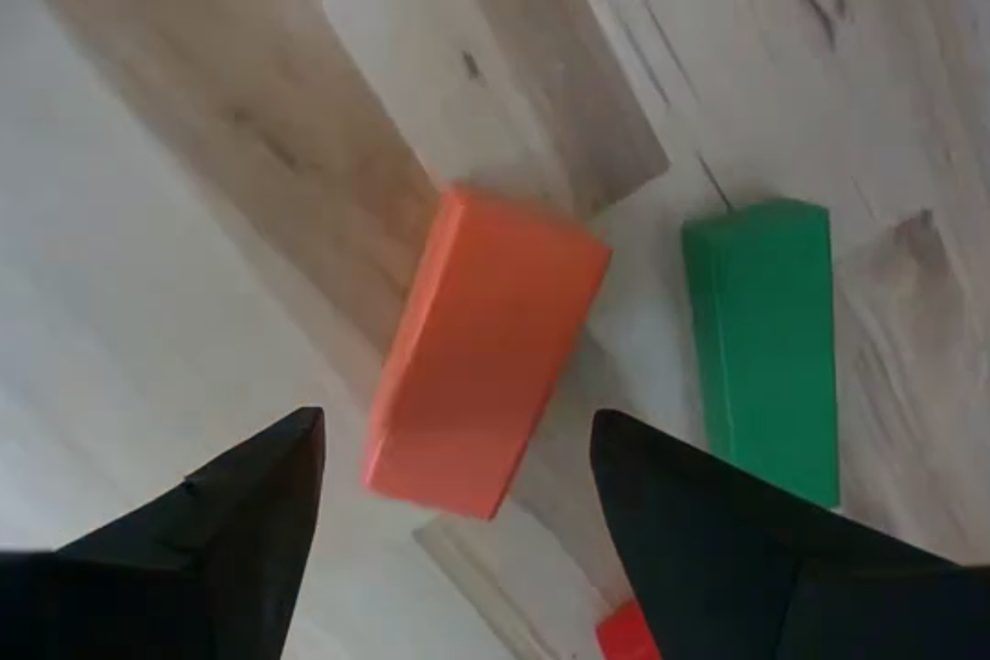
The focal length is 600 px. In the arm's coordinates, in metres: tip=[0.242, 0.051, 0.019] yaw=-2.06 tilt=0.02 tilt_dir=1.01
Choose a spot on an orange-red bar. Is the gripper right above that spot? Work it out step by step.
Orange-red bar: at (486, 349)
Going straight down, the gripper lands at: (467, 417)
Gap right in the image ≈ 0.004 m
Gap up in the image ≈ 0.014 m
Image right, in the arm's axes = (cos(yaw), sin(yaw)) = (cos(-2.06), sin(-2.06)) = (-0.470, -0.883)
Image up, in the arm's axes = (-sin(yaw), cos(yaw)) = (0.883, -0.470)
Move = gap right × image right + gap up × image up = 0.004 × (-0.470, -0.883) + 0.014 × (0.883, -0.470) = (0.010, -0.010) m
Goal = tip + move = (0.242, 0.051) + (0.010, -0.010) = (0.252, 0.041) m
Distance to move = √(0.010² + (-0.010)²) = 0.014 m
Lined up (within 0.02 m)? 0.014 < 0.02, so yes
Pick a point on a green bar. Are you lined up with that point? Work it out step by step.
Green bar: at (769, 349)
Going straight down, the gripper lands at: (467, 417)
Gap right in the image ≈ 0.067 m
Gap up in the image ≈ 0.008 m
Image right, in the arm's axes = (cos(yaw), sin(yaw)) = (cos(-2.06), sin(-2.06)) = (-0.470, -0.883)
Image up, in the arm's axes = (-sin(yaw), cos(yaw)) = (0.883, -0.470)
Move = gap right × image right + gap up × image up = 0.067 × (-0.470, -0.883) + 0.008 × (0.883, -0.470) = (-0.024, -0.063) m
Goal = tip + move = (0.242, 0.051) + (-0.024, -0.063) = (0.218, -0.012) m
Distance to move = √((-0.024)² + (-0.063)²) = 0.067 m
Lined up (within 0.02 m)? 0.067 ≥ 0.02, so no
